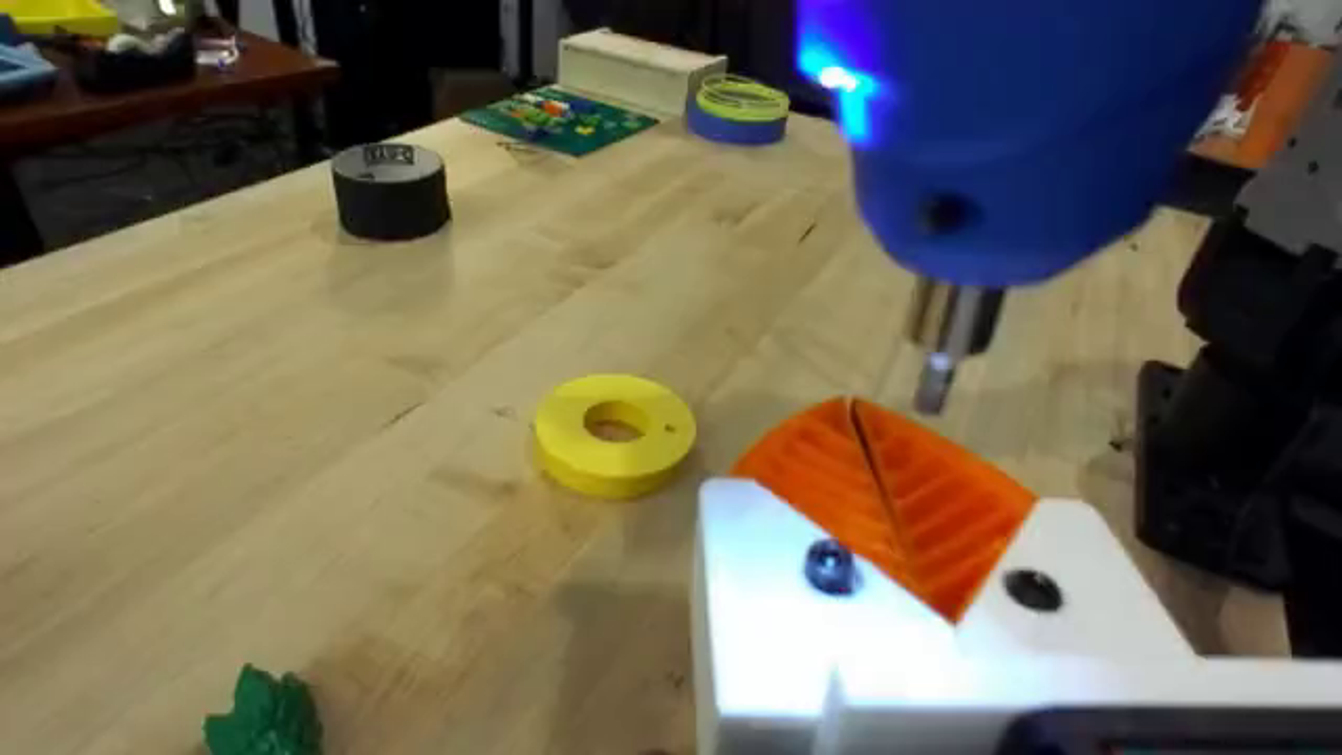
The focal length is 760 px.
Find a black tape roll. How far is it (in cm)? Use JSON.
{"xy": [393, 189], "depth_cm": 57.5}
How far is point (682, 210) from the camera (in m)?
0.70
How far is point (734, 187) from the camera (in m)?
0.76
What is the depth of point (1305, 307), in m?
0.35
